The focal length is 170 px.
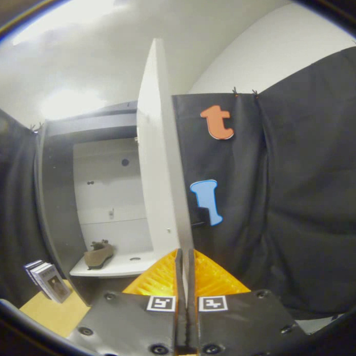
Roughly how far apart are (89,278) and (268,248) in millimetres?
1115

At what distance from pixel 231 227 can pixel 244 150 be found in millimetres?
585

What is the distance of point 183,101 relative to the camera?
1.086m

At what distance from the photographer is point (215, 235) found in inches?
39.15

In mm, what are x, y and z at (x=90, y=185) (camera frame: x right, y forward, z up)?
(-428, 738, -35)

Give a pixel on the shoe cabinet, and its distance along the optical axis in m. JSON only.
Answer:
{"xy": [62, 197], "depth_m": 0.551}

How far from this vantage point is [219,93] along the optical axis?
3.596 ft

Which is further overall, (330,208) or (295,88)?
(295,88)

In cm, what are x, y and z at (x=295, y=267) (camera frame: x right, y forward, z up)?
(70.5, 69.6, -62.2)

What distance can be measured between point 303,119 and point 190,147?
0.733 meters

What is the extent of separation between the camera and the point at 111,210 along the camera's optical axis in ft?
2.433

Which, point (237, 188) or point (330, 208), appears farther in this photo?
point (237, 188)

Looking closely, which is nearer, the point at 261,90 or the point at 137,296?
the point at 137,296

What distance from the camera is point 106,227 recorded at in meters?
0.721

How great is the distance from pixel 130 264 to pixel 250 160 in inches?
37.28

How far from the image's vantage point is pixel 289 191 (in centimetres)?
84.3

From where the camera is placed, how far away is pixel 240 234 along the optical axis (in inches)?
38.52

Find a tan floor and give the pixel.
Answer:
[56, 312]

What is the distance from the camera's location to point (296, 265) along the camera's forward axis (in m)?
0.683
